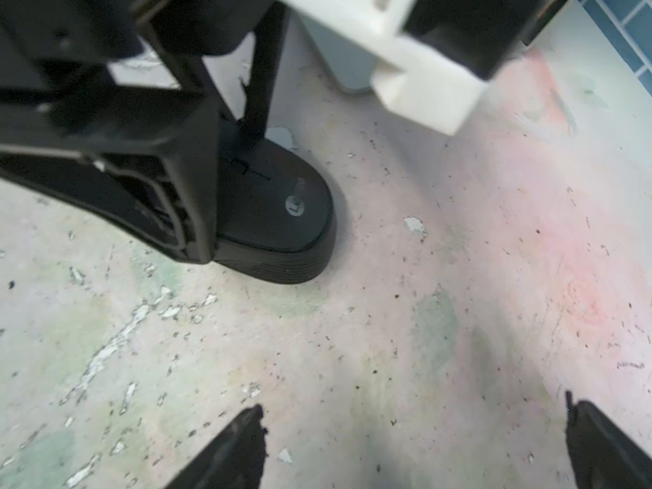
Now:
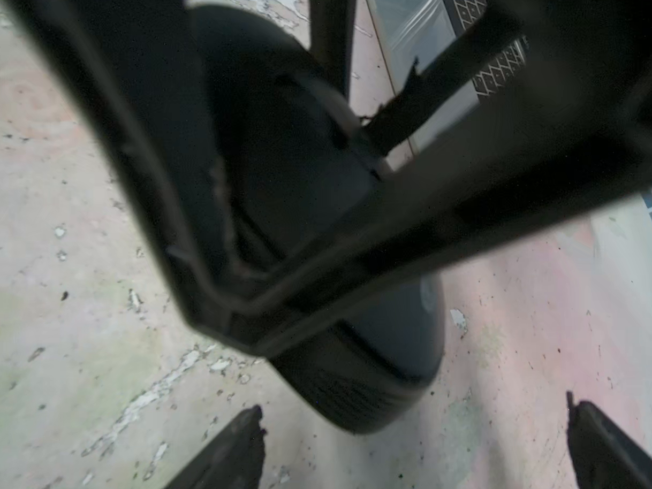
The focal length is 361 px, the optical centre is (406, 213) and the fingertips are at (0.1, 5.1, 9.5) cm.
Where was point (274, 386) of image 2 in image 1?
[229, 320]
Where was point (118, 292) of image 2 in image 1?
[60, 272]
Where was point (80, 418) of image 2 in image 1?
[50, 377]
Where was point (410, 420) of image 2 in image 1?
[376, 323]
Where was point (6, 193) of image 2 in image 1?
out of view
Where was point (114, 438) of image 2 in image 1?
[85, 387]
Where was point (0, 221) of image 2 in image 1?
out of view
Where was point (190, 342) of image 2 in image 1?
[138, 299]
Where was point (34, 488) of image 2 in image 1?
[24, 435]
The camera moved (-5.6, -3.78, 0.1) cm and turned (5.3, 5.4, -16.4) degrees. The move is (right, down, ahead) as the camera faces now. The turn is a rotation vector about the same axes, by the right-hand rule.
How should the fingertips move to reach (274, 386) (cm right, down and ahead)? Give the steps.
Same point in image 1: (229, 320)
Lens distortion: small
Without the rotation = (229, 320) rotated by (-5.3, -5.4, 16.4) degrees = (149, 299)
Disparity in x = 149 - 274 = -125 px
Pixels from centre = 149 - 406 = -257 px
Depth = (focal length * move right - pixels from centre * move ahead) / disparity = (361 * (-5.6) - (-257) * 0.1) / (-125) = (-2021.6 - (-25.7)) / (-125) = -1995.9 / (-125) = 16.0 cm
Right of the camera ≈ -5.8 cm
Down from the camera ≈ 7.1 cm
Offset = (right, down, depth) - fingertips = (-5.8, 7.1, 16.0) - (0.1, 5.1, 9.5) = (-5.9, 2.0, 6.5) cm
Is that point where the fingertips would close? no
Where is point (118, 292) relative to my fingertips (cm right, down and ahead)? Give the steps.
Same point in image 1: (60, 272)
Lens distortion: small
Without the rotation = (60, 272) rotated by (-5.3, -5.4, 16.4) degrees = (-23, 197)
Disparity in x = -23 - 118 = -141 px
Pixels from centre = -23 - 406 = -429 px
Depth = (focal length * move right - pixels from centre * move ahead) / disparity = (361 * (-5.6) - (-429) * 0.1) / (-141) = (-2021.6 - (-42.9)) / (-141) = -1978.7 / (-141) = 14.0 cm
Right of the camera ≈ -11.2 cm
Down from the camera ≈ 2.8 cm
Offset = (right, down, depth) - fingertips = (-11.2, 2.8, 14.0) - (0.1, 5.1, 9.5) = (-11.3, -2.3, 4.5) cm
Is that point where the fingertips would close? no
